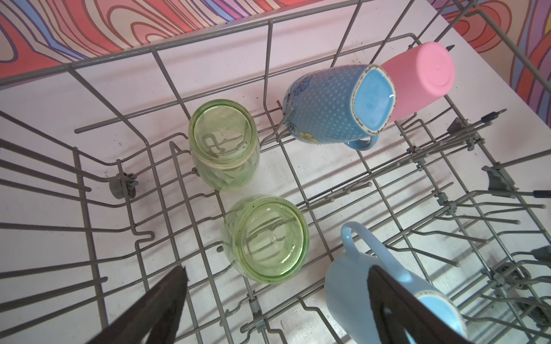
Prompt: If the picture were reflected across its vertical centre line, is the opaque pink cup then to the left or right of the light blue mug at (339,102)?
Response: Left.

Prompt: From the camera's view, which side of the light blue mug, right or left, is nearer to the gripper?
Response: Left.

